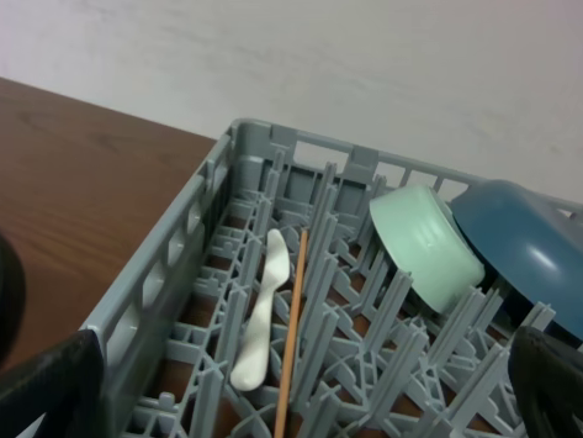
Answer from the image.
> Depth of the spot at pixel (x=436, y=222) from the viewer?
I'd say 309mm.
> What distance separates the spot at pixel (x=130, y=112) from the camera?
624mm, roughly.
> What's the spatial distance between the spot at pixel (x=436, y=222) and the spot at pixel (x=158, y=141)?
Around 413mm.
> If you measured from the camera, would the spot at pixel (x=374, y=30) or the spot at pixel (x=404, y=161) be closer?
The spot at pixel (x=404, y=161) is the nearer one.
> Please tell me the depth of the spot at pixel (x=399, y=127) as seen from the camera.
Estimated at 562mm.
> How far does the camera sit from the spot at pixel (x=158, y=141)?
That's 569mm.
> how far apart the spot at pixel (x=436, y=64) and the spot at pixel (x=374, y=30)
roughly 94mm
